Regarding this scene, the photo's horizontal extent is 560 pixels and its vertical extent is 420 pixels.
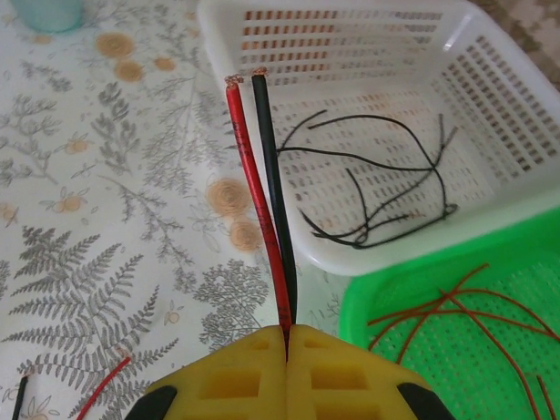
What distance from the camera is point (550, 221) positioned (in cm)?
30.2

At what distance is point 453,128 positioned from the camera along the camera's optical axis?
0.448m

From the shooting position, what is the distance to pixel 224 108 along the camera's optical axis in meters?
0.378

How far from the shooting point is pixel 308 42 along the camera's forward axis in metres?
0.367

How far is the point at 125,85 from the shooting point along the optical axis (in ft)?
1.174

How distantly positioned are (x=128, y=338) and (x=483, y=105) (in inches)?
17.61

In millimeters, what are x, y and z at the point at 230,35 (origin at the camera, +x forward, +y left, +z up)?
(322, 45, 158)

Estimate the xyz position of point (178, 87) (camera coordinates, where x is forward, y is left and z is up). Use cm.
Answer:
(37.4, 10.8, 12.9)

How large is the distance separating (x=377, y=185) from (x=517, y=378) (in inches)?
8.59

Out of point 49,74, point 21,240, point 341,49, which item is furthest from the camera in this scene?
point 341,49

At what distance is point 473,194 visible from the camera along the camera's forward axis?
40.8 centimetres

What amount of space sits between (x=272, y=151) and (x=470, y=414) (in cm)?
31.9

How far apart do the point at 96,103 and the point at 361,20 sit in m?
0.281

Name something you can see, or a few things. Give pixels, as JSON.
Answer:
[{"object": "black cable", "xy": [273, 187]}, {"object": "red cable", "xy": [255, 187]}]

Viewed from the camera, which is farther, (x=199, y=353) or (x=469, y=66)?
(x=469, y=66)

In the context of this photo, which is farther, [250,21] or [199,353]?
[250,21]

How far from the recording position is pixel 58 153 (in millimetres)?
306

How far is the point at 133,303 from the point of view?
26.6 centimetres
